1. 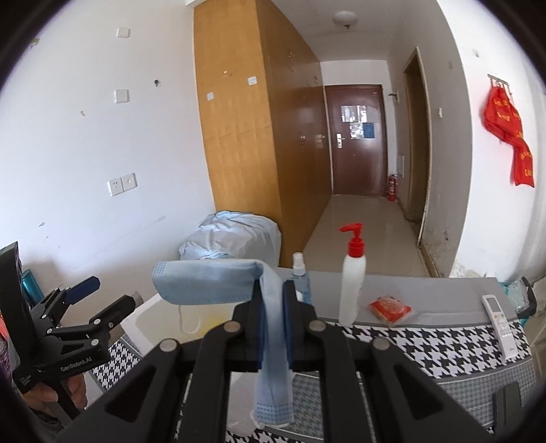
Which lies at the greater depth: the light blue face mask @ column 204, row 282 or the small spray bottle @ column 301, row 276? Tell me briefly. The small spray bottle sits farther back.
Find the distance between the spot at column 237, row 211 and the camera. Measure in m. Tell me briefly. Its depth is about 1.64 metres.
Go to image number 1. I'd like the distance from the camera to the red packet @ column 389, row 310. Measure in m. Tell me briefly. About 0.34 metres from the camera.
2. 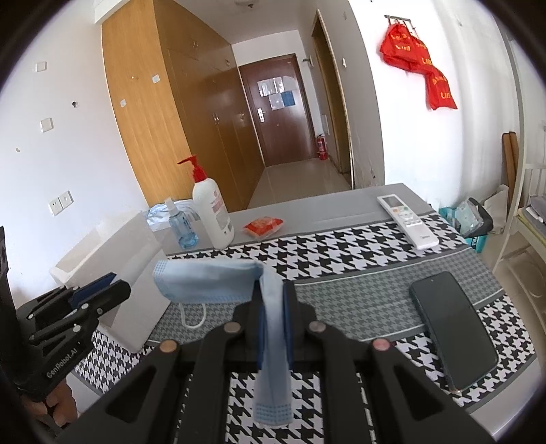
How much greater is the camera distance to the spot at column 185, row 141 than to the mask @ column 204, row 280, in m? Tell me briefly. 1.15 metres.
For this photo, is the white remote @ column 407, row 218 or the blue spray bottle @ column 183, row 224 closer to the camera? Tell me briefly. The white remote is closer.
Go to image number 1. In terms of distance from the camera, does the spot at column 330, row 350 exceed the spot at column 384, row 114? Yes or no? no
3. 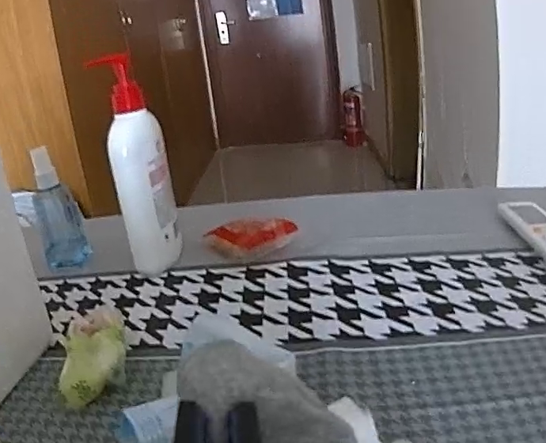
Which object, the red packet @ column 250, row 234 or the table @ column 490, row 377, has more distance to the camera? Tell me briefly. The red packet is the more distant one.
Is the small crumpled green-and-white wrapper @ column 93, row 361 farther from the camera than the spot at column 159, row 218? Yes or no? no
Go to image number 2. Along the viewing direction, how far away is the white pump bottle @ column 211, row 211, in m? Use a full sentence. The camera is 0.39 metres from the white pump bottle @ column 211, row 211.
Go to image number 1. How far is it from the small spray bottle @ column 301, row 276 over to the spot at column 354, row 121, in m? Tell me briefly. Close to 3.55 metres.
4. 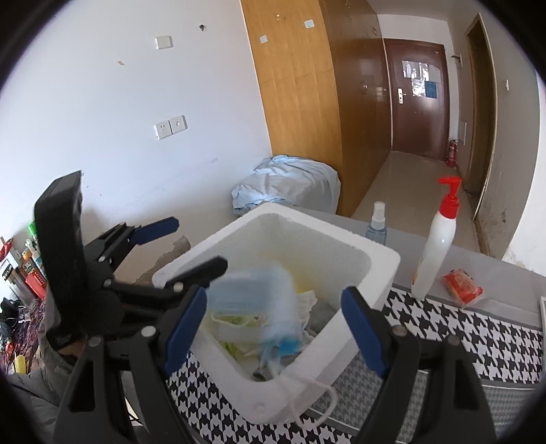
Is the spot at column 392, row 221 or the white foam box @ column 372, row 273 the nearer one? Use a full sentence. The white foam box @ column 372, row 273 is nearer the lens.
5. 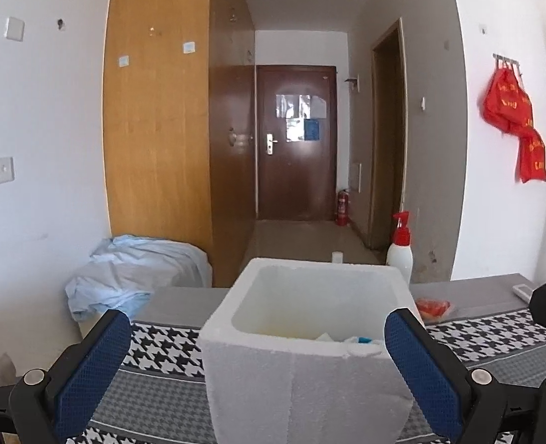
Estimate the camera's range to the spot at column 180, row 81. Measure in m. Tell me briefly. Looks like 1.33 metres.
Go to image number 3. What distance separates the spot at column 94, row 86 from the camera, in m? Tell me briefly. I'd say 1.60 metres.
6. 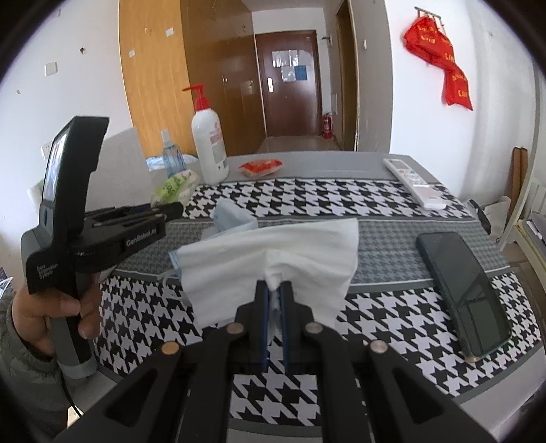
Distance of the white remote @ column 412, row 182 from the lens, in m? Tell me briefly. It's about 0.30 metres away.
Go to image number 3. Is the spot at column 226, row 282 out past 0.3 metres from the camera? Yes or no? yes
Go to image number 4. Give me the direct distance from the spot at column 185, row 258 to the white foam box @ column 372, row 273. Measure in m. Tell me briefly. Somewhere around 0.18 metres.
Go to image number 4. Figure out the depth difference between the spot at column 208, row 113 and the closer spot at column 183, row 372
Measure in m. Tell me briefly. By about 0.81 metres.
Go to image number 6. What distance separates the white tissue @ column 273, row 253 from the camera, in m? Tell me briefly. Roughly 0.12 metres from the viewpoint.
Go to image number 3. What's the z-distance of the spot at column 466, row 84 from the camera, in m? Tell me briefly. About 1.48 metres from the camera.
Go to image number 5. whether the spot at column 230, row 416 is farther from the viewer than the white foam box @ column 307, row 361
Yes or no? yes
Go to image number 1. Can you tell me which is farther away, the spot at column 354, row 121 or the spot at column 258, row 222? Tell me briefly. The spot at column 354, row 121 is farther.
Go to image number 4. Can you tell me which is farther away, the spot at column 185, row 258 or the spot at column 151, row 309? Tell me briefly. I'd go with the spot at column 185, row 258.
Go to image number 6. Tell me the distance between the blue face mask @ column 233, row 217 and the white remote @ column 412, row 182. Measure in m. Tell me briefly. About 0.30 metres, straight-line.
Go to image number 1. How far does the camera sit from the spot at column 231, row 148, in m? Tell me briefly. Around 1.41 metres.
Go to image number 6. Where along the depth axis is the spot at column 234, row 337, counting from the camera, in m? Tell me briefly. Maybe 0.07 metres.
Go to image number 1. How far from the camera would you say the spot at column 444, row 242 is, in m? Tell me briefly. I'd estimate 1.19 metres.
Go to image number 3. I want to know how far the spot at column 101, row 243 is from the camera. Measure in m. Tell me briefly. 0.52 metres or so.
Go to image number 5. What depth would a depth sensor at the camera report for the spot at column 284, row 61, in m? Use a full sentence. The camera is 3.57 metres from the spot at column 284, row 61.
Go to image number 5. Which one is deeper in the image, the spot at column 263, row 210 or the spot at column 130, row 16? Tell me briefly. The farther one is the spot at column 263, row 210.
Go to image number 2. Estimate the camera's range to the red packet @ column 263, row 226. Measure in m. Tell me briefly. About 0.42 metres from the camera.
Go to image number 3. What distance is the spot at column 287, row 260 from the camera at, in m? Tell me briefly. Somewhere near 0.43 metres.
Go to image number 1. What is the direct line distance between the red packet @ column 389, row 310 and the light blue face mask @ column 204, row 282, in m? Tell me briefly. Around 0.37 metres, point to point.
